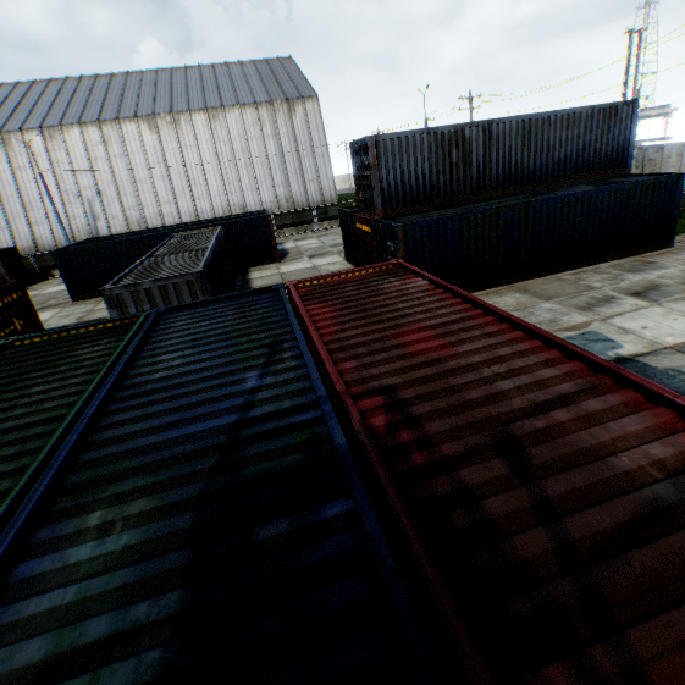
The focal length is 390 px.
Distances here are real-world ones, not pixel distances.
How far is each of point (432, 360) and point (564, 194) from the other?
1323 cm

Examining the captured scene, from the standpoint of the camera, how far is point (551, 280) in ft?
48.0

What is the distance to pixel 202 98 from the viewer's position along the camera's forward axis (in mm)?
35059

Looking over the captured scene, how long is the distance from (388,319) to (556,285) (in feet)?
36.4

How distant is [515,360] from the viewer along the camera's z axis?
13.7ft

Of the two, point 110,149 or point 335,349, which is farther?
point 110,149

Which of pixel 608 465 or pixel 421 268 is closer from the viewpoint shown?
pixel 608 465

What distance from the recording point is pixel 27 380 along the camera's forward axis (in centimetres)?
575

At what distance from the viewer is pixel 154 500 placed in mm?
3124

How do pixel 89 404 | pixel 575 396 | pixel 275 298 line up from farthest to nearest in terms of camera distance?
1. pixel 275 298
2. pixel 89 404
3. pixel 575 396

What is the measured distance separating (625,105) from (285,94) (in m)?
29.1

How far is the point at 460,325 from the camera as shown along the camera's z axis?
5188 millimetres

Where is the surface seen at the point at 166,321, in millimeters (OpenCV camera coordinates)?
(-3227, -393, 7257)

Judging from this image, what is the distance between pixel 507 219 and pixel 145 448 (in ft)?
45.6

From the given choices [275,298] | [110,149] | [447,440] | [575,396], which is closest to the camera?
[447,440]

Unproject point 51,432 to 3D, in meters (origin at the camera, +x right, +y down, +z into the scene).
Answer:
(-3.11, 0.96, 4.32)

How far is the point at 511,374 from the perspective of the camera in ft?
13.1

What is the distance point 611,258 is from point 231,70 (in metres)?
41.9

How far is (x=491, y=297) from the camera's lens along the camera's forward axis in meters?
13.9

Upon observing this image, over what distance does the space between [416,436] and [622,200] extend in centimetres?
1657

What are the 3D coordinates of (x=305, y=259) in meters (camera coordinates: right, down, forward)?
(-2.29, -5.30, 24.65)

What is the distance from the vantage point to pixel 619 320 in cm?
1085

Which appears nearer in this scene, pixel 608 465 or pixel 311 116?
pixel 608 465
